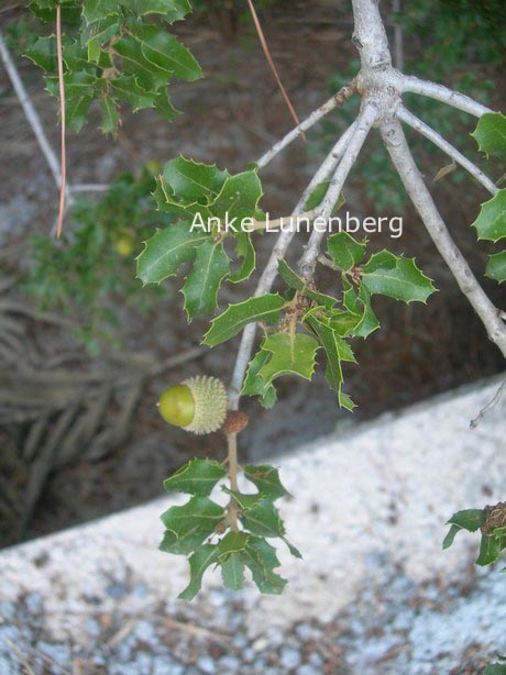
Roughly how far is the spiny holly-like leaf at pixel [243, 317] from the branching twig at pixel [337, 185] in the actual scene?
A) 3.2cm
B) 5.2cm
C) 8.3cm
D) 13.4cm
B) 5.2cm
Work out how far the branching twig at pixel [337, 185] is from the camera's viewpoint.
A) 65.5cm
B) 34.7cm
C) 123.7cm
B) 34.7cm
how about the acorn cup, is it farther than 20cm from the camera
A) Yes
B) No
A) Yes
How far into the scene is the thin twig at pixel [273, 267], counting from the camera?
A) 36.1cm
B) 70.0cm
A) 36.1cm
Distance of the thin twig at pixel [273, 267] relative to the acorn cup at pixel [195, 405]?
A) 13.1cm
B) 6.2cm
B) 6.2cm
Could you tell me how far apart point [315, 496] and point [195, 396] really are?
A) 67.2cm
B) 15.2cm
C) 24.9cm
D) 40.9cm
B) 15.2cm
